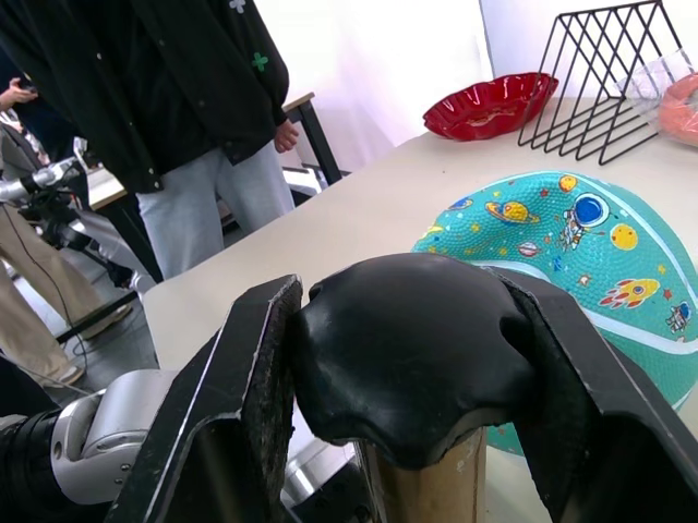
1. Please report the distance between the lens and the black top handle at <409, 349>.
about 6.4cm
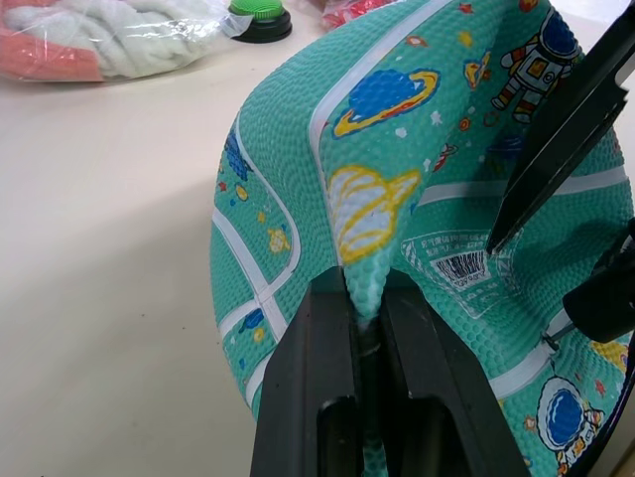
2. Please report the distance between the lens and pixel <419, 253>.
about 14.0cm
